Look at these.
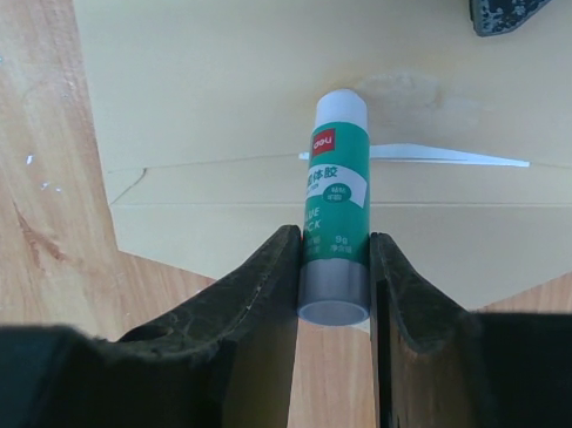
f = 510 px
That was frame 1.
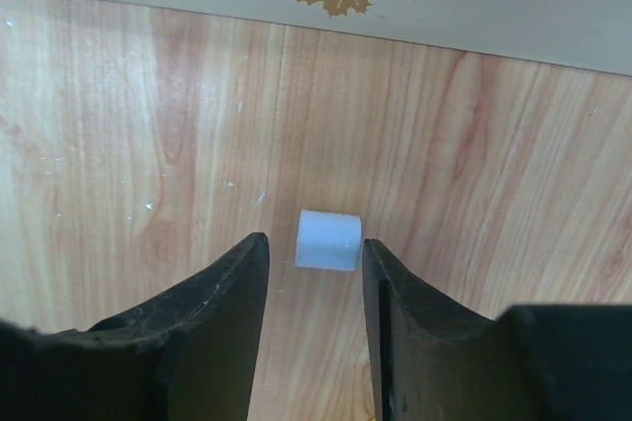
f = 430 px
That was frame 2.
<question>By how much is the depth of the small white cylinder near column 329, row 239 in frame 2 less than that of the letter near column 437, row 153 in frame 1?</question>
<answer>5.0 cm.</answer>
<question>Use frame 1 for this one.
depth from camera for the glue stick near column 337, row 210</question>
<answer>13.8 cm.</answer>
